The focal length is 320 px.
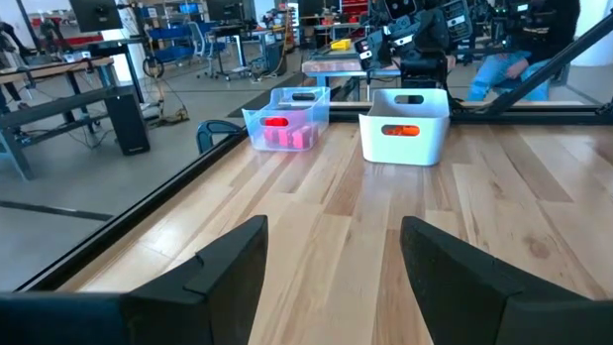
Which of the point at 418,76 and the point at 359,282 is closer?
the point at 359,282

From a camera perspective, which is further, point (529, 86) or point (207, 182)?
point (529, 86)

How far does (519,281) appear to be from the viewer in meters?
0.063

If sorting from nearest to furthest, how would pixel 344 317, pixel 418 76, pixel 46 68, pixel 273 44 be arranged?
pixel 344 317 < pixel 418 76 < pixel 46 68 < pixel 273 44

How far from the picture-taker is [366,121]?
0.505 m

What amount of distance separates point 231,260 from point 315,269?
0.255 m

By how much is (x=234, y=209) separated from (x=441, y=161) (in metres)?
0.335

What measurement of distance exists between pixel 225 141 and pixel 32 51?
3.593 metres

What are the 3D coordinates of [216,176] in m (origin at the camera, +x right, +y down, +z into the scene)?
(-0.149, 0.007, 0.531)

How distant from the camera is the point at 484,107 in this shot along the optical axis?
0.676m

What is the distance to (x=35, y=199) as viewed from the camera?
2399mm

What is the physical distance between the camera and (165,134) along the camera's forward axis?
353.1 centimetres

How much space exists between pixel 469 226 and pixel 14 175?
368.9cm

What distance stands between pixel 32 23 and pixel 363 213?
13.832 feet

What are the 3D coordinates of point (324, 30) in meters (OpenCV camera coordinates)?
(0.272, -2.169, 4.903)

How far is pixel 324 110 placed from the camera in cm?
68.1

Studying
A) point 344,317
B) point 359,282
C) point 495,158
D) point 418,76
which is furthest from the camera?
point 418,76

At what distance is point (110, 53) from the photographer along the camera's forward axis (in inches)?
144.40

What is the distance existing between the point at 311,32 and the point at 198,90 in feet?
6.543

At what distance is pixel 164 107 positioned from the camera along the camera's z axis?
4.417 metres

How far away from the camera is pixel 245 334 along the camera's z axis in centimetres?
8.2

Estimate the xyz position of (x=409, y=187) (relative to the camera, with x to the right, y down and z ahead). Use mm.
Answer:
(145, 22, 449)

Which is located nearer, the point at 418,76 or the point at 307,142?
the point at 307,142
